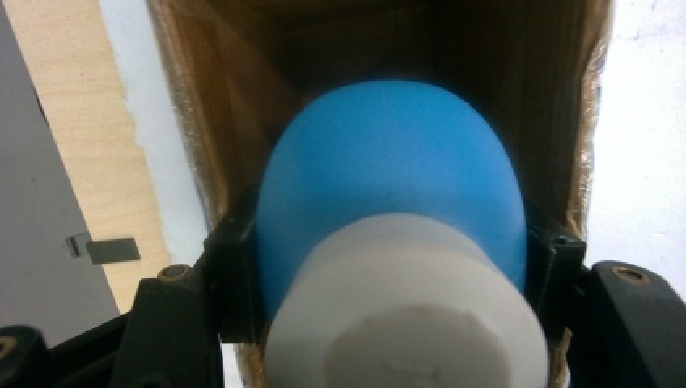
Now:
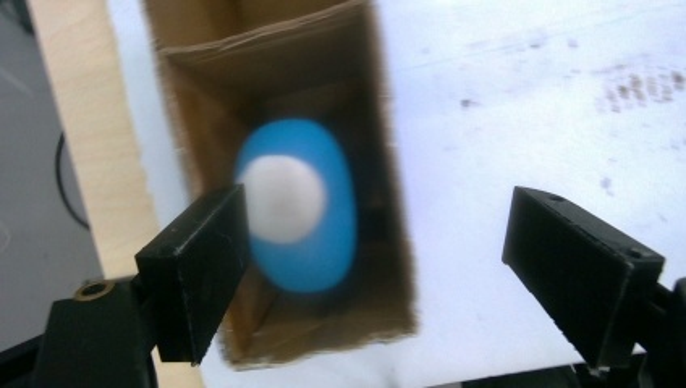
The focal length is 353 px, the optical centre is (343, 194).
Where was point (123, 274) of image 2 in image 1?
[116, 236]
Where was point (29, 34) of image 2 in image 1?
out of view
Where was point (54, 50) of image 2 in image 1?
out of view
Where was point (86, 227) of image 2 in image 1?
hidden
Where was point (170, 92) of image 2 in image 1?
[170, 23]
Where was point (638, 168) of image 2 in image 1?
out of view
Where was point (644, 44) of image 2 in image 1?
out of view
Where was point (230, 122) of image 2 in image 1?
[259, 67]
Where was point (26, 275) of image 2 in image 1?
[13, 199]
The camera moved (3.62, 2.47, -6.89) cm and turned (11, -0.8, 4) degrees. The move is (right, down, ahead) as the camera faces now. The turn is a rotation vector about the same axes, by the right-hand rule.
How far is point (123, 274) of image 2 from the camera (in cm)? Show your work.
Match in image 1: (116, 236)
Lens distortion: small
Without the rotation = (116, 236) rotated by (-11, 0.8, -4) degrees = (118, 323)
Disparity in y = 323 - 274 = 49 px
Pixels from centre = 323 - 194 = 129 px
Depth = (focal length × move down - pixels from centre × move ahead) / disparity = (353 × 2.47 - 129 × (-6.89)) / 49 = (871.91 - (-888.81)) / 49 = 1760.72 / 49 = 35.9 cm
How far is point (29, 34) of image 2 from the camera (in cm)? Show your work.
Match in image 1: out of view, so can't triangulate
Depth ≈ 99.8 cm
